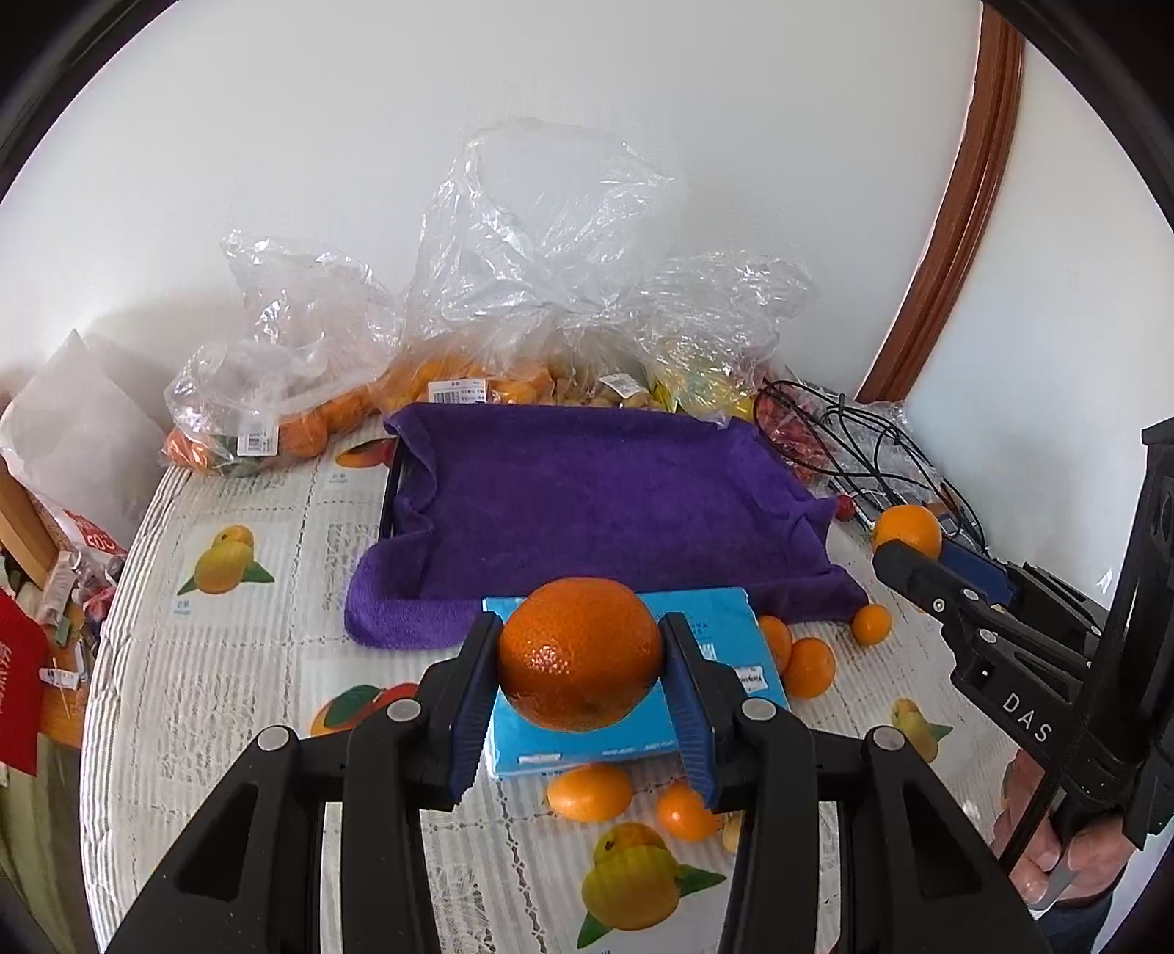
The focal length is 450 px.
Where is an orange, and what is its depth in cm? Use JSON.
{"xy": [580, 654], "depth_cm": 9.4}
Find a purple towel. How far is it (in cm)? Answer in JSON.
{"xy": [511, 501], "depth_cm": 35.2}
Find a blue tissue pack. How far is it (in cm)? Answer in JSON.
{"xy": [723, 621], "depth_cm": 23.6}
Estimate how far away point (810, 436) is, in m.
0.445
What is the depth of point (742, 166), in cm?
36.3
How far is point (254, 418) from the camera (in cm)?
28.7
